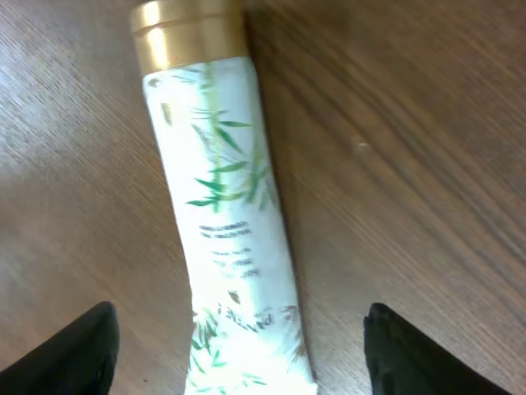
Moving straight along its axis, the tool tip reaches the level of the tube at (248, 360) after six centimetres.
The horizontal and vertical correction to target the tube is one centimetre right and eight centimetres down.
